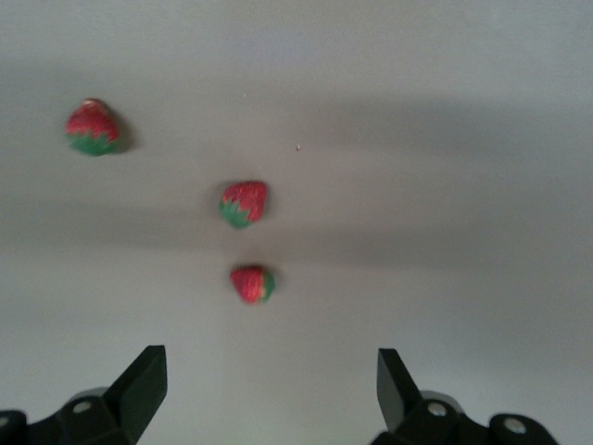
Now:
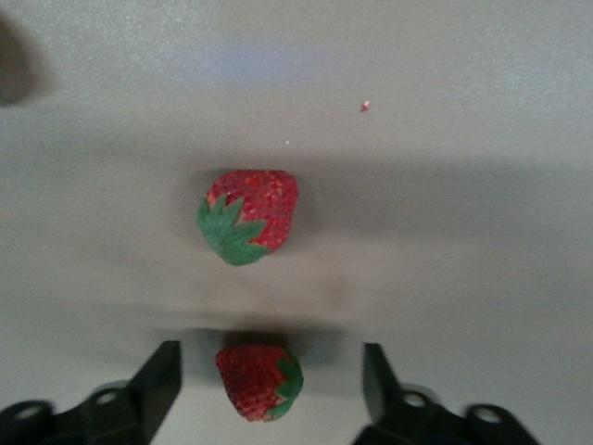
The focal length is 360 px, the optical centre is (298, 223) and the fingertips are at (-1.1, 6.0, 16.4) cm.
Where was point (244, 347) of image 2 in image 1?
[243, 269]
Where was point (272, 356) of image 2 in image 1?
[257, 273]
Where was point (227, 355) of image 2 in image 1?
[234, 273]
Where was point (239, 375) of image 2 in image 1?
[241, 282]
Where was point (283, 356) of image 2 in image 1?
[263, 273]
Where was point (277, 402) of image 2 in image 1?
[263, 296]
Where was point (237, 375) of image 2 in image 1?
[240, 283]
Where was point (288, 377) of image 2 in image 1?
[266, 283]
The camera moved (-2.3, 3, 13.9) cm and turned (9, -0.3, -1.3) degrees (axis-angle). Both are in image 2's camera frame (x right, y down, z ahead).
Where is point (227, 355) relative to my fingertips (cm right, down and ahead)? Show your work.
In image 1: (234, 273)
Lens distortion: small, but there's too little parallax to triangulate reliably
Depth by eye ~ 15.6 cm
Right of the camera = (x - centre x) * depth / focal length = (227 - 298) * 15.6 / 360 = -3.1 cm
Down from the camera = (y - centre y) * depth / focal length = (355 - 223) * 15.6 / 360 = 5.7 cm
From the fingertips = (right, down, depth) - fingertips = (-3.1, 5.7, 15.6) - (-1.1, 6.0, 16.4) = (-2.0, -0.3, -0.8) cm
Is that point where the fingertips would close? maybe
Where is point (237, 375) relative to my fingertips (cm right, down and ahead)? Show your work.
In image 1: (240, 283)
Lens distortion: small, but there's too little parallax to triangulate reliably
Depth by eye ~ 15.0 cm
Right of the camera = (x - centre x) * depth / focal length = (237 - 298) * 15.0 / 360 = -2.5 cm
Down from the camera = (y - centre y) * depth / focal length = (375 - 223) * 15.0 / 360 = 6.3 cm
From the fingertips = (right, down, depth) - fingertips = (-2.5, 6.3, 15.0) - (-1.1, 6.0, 16.4) = (-1.4, 0.3, -1.4) cm
Is that point where the fingertips would close? yes
